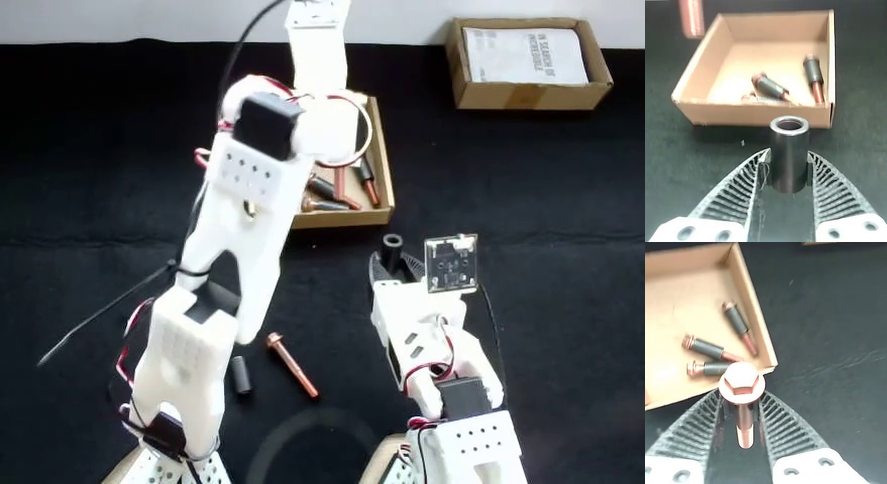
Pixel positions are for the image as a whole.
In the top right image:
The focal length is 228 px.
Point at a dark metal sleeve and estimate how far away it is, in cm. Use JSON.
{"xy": [788, 151], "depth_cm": 11.0}
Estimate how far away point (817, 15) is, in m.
0.30
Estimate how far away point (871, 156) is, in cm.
22.9
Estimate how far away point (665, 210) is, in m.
0.22
